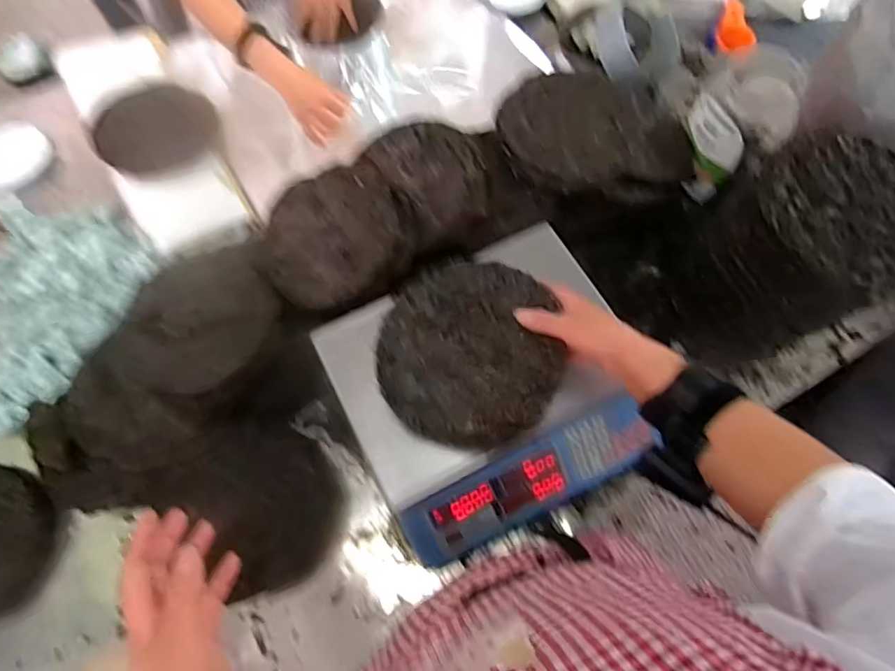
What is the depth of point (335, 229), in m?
0.742
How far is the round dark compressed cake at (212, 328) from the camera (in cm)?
72.6
